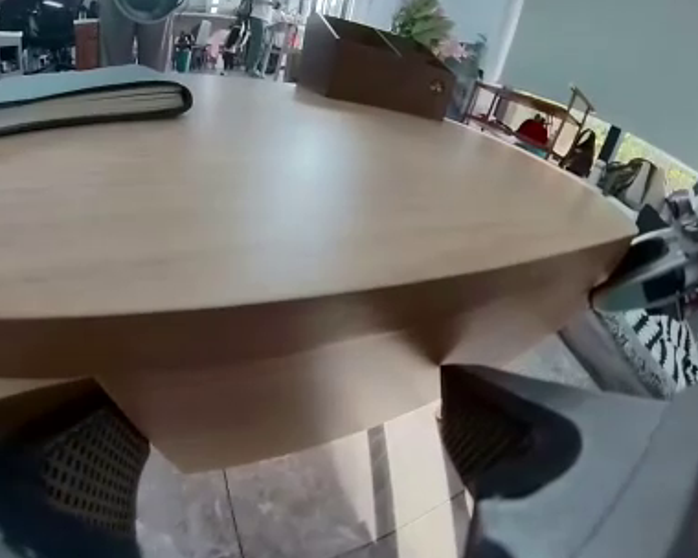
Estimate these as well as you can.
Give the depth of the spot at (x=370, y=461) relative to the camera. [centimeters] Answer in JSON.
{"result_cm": 42.3}
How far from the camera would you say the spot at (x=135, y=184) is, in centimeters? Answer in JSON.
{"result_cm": 5.5}
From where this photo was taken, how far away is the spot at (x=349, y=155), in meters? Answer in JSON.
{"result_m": 0.107}
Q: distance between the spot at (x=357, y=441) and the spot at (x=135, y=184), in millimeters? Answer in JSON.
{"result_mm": 494}
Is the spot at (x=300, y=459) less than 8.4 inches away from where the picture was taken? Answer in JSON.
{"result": false}
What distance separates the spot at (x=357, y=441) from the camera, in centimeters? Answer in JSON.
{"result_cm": 44.4}
